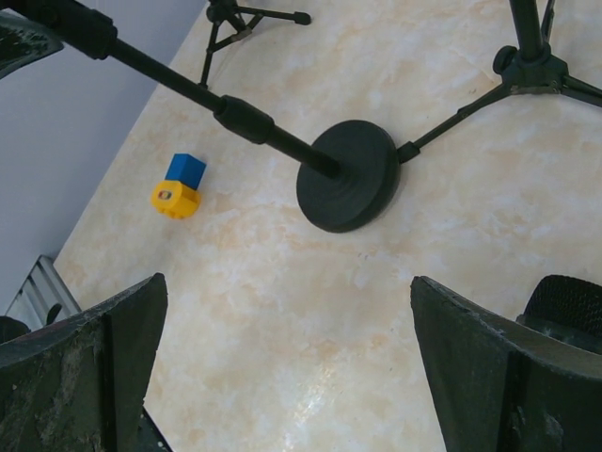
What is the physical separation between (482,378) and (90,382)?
0.295 feet

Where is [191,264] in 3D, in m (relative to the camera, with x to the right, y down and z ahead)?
(-0.132, 0.046, 0.490)

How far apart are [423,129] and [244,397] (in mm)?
300

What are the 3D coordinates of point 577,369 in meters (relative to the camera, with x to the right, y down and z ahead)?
(0.047, 0.024, 0.069)

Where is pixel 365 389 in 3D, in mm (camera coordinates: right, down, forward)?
(51, 129, 319)

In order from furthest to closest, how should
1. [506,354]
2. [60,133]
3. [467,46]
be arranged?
[60,133] > [467,46] > [506,354]

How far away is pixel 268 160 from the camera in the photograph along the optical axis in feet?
1.571

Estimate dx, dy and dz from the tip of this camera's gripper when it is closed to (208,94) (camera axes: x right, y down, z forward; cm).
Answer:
(-5.7, -10.9, 12.2)

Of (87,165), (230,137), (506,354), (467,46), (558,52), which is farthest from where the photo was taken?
(87,165)

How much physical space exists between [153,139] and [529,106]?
532mm

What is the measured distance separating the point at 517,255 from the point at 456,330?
217 millimetres

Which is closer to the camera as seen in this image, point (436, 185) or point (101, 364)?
point (101, 364)

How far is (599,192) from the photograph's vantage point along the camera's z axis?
0.908ft

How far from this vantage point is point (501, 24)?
1.204 feet

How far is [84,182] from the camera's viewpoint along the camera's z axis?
73.4 centimetres

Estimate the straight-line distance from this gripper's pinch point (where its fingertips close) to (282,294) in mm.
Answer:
253

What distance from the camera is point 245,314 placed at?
0.415 metres

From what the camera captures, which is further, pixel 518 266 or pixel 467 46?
pixel 467 46

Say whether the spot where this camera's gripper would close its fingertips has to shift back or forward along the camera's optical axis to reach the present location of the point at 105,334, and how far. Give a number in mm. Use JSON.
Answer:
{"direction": "back", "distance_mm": 50}

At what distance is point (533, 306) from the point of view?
0.810 feet

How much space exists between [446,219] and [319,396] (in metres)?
0.180

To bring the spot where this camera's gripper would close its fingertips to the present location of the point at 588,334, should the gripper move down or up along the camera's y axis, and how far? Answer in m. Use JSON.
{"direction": "down", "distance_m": 0.037}

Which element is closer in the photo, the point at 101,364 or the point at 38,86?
the point at 101,364

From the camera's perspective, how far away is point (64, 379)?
0.268 ft

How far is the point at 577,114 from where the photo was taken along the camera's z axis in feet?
0.995

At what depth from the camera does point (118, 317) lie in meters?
0.107

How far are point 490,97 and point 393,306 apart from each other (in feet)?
0.608
